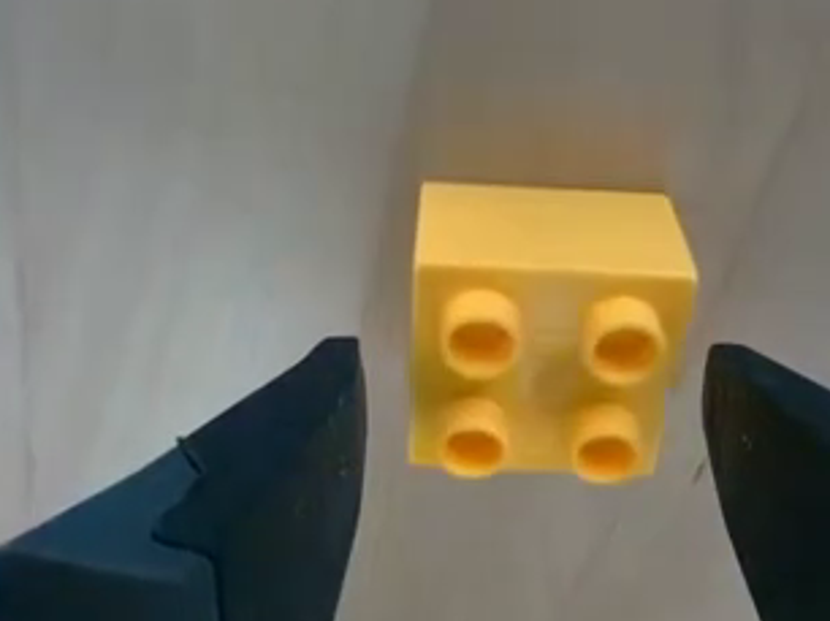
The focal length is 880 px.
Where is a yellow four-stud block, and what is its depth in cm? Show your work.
Pixel: (549, 367)
Edges: (546, 474), (558, 189)
Size in pixels = √((558 - 546)² + (474 - 189)²) = 285 px
Actual size ≈ 3.5 cm
Distance from the camera = focal length · actual size / size in pixels = 880 · 3.5 / 285 = 10.8 cm
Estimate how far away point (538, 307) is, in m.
0.099
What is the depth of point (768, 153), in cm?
11.2
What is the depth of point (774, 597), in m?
0.088
